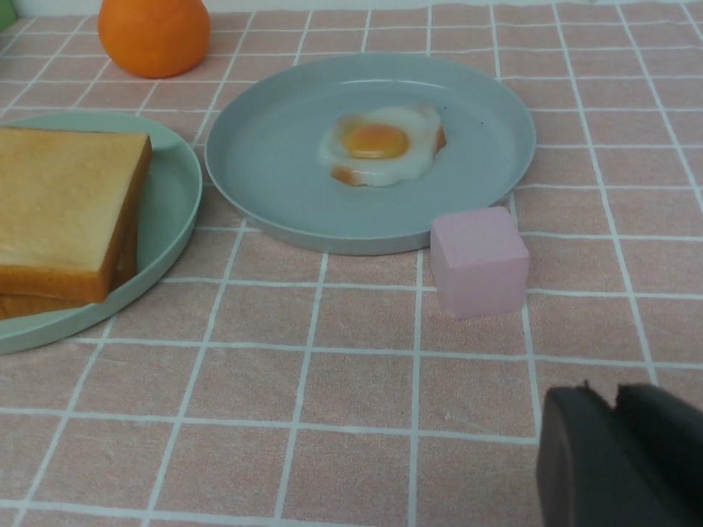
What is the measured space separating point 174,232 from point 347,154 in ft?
0.355

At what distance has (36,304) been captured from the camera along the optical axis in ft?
1.000

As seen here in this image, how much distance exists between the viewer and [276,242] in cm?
34.6

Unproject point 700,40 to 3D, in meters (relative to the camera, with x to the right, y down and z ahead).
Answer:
(0.244, -0.156, 0.474)

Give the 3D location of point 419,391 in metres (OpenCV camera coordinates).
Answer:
(0.028, 0.053, 0.273)

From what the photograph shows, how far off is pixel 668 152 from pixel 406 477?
0.828ft

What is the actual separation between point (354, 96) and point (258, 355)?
0.709 ft

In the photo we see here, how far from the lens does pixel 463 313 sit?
29.9cm

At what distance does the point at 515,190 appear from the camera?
0.366m

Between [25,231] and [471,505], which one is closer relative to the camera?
[471,505]

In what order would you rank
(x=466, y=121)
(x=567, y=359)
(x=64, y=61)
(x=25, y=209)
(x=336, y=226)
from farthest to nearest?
(x=64, y=61) > (x=466, y=121) > (x=336, y=226) > (x=25, y=209) > (x=567, y=359)

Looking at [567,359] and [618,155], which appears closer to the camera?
[567,359]

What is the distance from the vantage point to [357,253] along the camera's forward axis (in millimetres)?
331

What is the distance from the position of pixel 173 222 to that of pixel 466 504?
211mm

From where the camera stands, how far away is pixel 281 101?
1.423 ft

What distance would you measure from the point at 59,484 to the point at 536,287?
220 millimetres

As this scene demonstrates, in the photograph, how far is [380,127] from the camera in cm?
40.2

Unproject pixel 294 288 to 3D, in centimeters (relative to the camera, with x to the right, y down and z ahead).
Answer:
(-2.8, 1.2, 32.1)

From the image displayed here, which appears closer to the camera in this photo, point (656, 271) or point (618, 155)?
point (656, 271)

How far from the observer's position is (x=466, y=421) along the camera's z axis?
262mm

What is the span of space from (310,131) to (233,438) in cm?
21.7

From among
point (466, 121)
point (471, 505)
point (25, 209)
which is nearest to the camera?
point (471, 505)

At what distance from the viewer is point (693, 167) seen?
370mm
